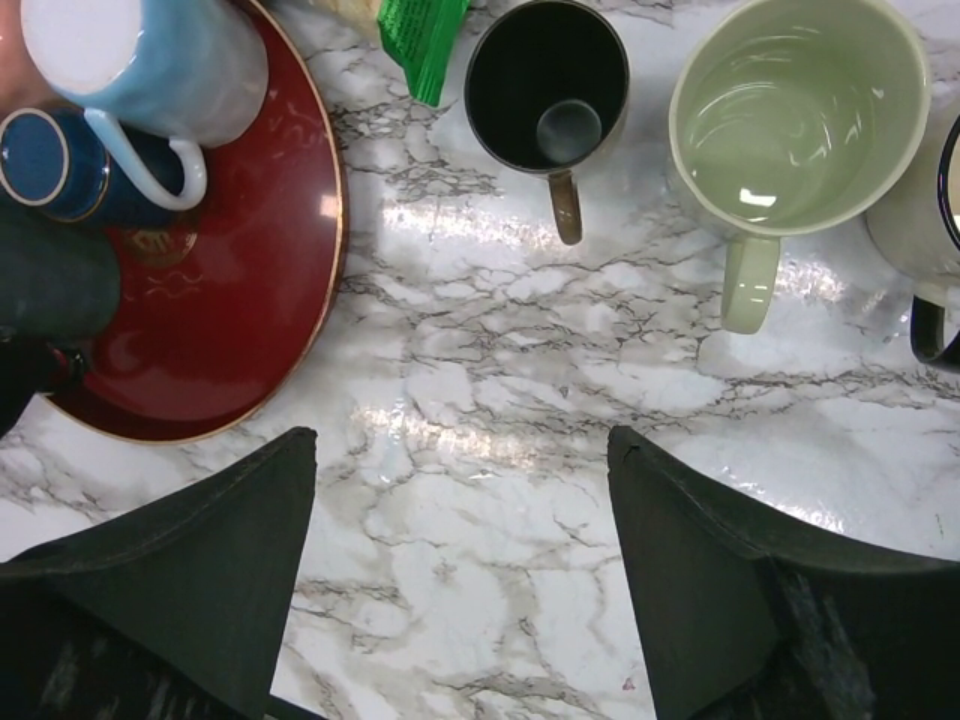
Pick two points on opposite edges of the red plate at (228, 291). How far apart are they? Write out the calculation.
Real size ≈ 26.0 cm
Opposite edges: (126, 437), (319, 96)
Apparent size = √((319 − 126)² + (437 − 96)²) = 392 px
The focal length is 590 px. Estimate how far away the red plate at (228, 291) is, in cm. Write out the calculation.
Depth = focal length × real size ÷ apparent size = 590 × 26.0 ÷ 392 = 39.1 cm
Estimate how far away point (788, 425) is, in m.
0.31
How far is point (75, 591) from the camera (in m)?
0.06
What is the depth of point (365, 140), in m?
0.35
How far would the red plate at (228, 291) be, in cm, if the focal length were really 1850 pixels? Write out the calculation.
Depth = focal length × real size ÷ apparent size = 1850 × 26.0 ÷ 392 = 122.7 cm
